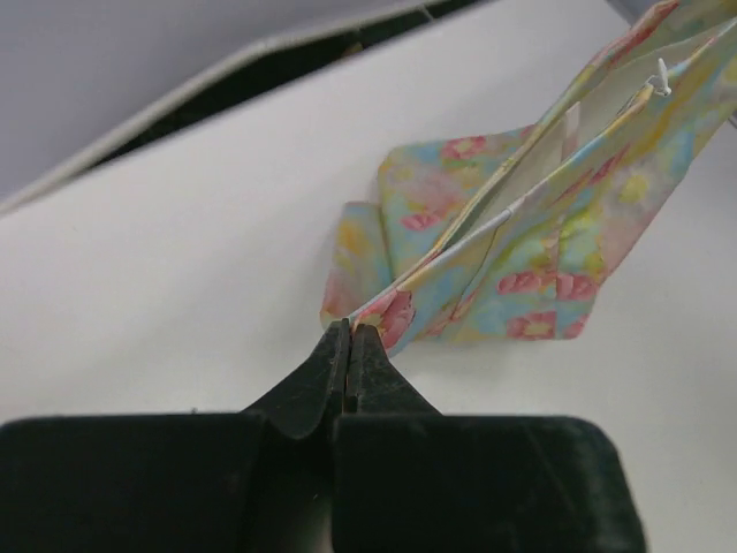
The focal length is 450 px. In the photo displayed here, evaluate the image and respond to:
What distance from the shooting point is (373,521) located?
3.0 cm

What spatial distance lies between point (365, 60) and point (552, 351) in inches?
18.10

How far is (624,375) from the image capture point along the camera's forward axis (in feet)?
1.596

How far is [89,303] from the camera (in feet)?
1.501

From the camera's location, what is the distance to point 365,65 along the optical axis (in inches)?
24.64

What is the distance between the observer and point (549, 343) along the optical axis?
0.490 meters

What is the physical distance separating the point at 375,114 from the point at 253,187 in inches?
7.53

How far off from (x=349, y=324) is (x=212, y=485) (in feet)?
0.367

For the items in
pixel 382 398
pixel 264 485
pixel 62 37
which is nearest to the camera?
pixel 264 485

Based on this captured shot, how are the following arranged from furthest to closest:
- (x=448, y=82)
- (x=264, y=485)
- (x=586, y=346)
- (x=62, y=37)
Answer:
(x=448, y=82), (x=586, y=346), (x=62, y=37), (x=264, y=485)

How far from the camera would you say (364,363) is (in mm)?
105

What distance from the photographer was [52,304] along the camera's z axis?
1.488 feet

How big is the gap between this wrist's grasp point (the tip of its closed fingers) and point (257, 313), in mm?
341

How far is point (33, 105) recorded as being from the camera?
430 mm

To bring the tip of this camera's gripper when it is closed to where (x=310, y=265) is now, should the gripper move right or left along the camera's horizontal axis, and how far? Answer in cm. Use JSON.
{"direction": "left", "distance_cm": 6.2}

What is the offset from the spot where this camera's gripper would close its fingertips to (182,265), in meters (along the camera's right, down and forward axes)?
(-0.198, -0.035, 0.334)

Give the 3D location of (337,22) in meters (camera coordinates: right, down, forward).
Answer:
(-0.045, -0.349, 0.598)

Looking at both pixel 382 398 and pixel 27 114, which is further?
pixel 27 114

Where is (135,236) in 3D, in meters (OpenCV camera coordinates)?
(-0.259, -0.051, 0.490)

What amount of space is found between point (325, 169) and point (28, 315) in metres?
0.350

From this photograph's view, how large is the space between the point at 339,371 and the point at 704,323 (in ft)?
1.904

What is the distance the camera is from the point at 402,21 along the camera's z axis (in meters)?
0.665

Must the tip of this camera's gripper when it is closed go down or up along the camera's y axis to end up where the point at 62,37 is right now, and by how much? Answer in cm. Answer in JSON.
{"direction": "up", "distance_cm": 23.6}

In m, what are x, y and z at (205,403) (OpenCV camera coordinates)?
(-0.160, 0.116, 0.433)

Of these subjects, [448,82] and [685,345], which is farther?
[448,82]

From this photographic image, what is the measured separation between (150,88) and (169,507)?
0.571 metres
